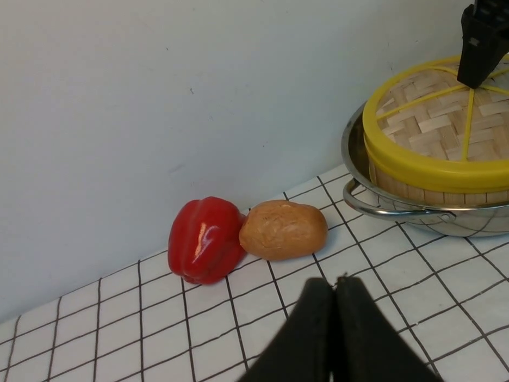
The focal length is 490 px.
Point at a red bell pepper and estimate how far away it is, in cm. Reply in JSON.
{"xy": [205, 250], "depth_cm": 50.4}
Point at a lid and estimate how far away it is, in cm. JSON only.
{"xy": [459, 139], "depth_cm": 45.9}
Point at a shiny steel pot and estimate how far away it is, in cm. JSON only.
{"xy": [459, 220], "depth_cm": 44.7}
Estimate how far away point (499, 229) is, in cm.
45.2
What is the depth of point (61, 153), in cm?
50.3
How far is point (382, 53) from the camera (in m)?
0.586
